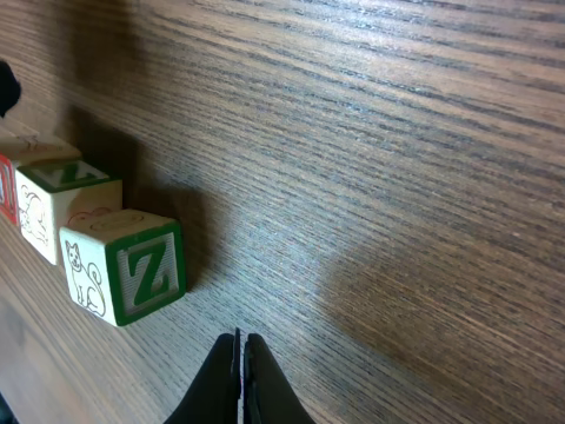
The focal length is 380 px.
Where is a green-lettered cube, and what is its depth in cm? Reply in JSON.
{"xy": [120, 245], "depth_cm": 11.8}
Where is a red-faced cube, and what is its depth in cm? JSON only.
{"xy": [13, 152], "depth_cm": 15.6}
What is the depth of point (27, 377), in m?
0.328
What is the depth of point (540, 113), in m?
0.064
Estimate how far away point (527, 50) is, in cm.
6.3
